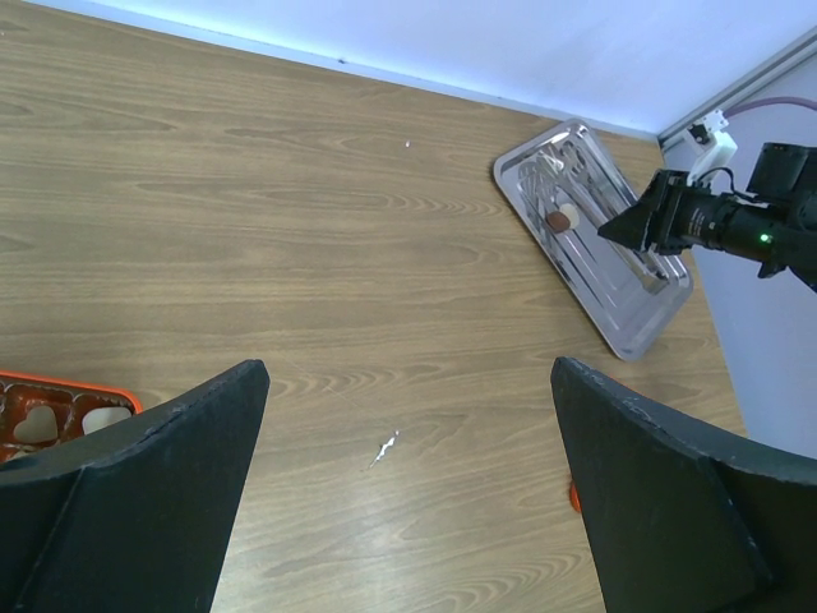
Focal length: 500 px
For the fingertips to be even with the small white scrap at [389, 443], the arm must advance 6 inches.
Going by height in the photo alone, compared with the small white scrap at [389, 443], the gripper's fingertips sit higher.
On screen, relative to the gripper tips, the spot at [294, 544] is lower.
